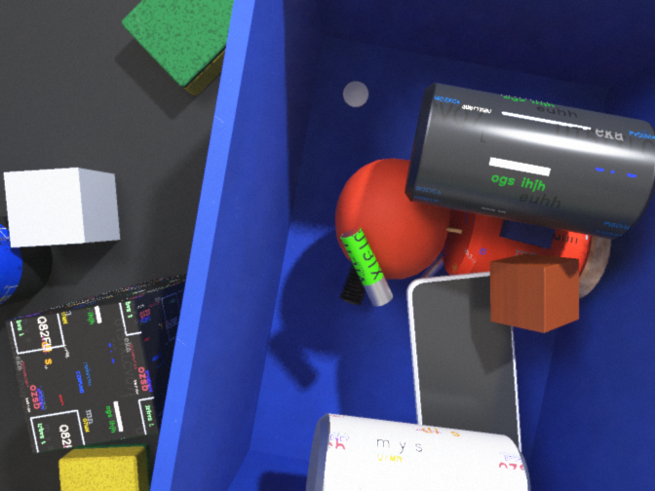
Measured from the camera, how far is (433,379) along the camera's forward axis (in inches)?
13.51

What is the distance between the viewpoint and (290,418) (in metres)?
0.462

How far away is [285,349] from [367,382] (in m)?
0.077

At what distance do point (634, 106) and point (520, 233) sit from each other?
15.2 centimetres

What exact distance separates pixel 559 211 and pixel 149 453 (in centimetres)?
40.2

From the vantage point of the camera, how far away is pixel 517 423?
34.8cm

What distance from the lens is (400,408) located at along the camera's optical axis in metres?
0.454

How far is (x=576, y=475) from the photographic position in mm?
358

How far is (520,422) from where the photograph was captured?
0.446 meters

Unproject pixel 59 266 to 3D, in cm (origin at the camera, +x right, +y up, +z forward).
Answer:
(-23.2, -1.8, 47.5)

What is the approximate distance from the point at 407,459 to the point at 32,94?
42.7 centimetres

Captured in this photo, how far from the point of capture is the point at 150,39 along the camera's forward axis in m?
0.424

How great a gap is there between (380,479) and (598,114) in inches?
8.86

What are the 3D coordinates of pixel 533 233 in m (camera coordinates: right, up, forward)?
(0.128, 0.007, 0.318)

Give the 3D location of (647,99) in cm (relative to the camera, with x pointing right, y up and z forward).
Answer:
(22.4, 10.2, 35.4)

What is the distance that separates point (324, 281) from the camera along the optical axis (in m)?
0.454

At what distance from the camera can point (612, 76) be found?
0.396 metres

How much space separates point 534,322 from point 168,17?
354 mm
